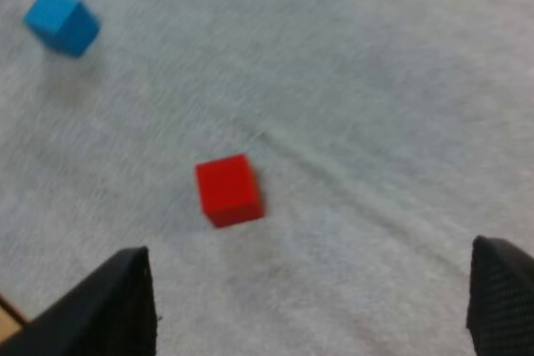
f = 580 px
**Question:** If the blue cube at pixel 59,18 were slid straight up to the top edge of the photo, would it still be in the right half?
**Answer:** no

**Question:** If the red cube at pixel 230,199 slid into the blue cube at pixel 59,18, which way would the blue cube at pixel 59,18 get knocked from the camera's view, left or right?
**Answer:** left

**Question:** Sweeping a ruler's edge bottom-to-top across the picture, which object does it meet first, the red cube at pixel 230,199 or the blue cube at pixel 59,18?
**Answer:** the red cube

